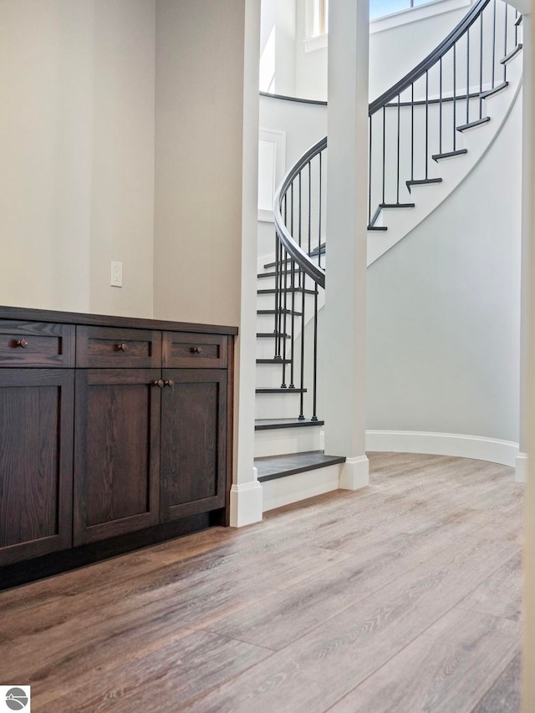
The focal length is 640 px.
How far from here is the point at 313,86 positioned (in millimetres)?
6703

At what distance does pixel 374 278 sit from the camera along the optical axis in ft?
16.8

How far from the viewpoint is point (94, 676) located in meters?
1.40

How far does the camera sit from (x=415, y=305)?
16.4ft

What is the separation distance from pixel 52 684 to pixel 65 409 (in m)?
0.88

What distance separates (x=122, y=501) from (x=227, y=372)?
751 mm

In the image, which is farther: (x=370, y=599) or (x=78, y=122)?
(x=78, y=122)

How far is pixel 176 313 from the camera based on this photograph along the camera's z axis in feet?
9.72

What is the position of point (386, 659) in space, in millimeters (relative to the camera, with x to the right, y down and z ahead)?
(283, 722, 1520)

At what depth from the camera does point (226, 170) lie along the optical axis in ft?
9.18

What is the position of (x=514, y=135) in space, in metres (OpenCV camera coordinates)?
(1.70, -1.52, 4.40)

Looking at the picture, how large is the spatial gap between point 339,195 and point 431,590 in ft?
7.59

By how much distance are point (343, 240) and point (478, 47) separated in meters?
3.42

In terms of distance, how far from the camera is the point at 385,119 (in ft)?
19.9

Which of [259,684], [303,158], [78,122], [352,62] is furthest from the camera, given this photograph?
[303,158]

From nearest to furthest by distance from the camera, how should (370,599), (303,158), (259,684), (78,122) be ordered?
1. (259,684)
2. (370,599)
3. (78,122)
4. (303,158)

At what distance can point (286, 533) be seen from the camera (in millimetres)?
2619

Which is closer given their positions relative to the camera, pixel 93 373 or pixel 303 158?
pixel 93 373

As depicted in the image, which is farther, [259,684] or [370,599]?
[370,599]

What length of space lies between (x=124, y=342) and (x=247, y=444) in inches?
31.6

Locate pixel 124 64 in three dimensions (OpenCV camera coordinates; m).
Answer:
(-0.64, -1.32, 2.89)

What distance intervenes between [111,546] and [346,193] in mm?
2294

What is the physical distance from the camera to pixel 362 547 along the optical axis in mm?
2451
